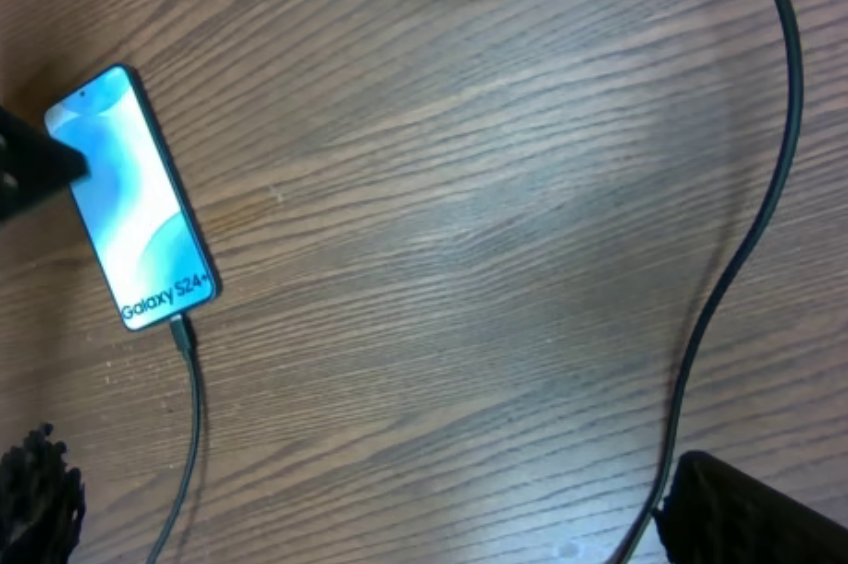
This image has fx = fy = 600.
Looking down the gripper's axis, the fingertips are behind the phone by 28.5cm.
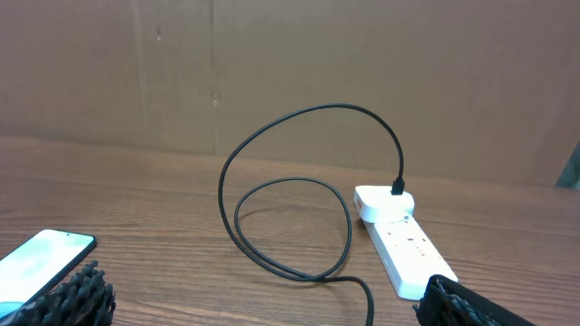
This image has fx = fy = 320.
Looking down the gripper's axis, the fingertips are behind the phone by 17.8cm.
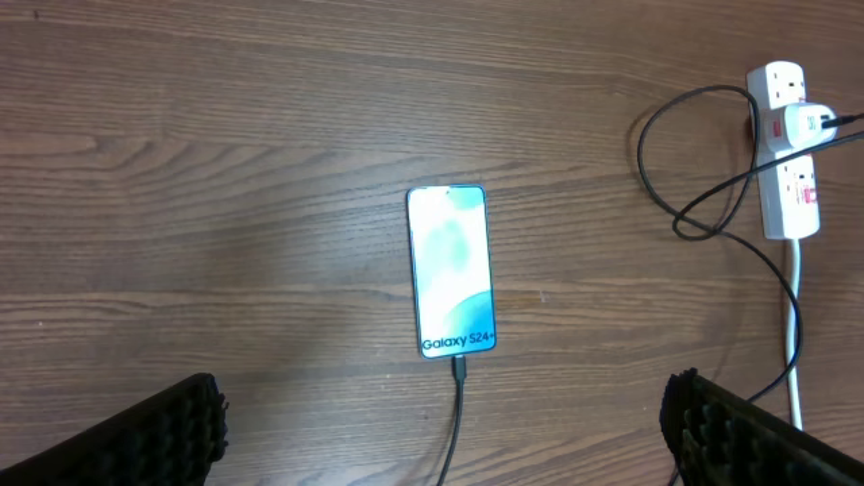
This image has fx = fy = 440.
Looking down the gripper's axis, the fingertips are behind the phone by 27.5cm.
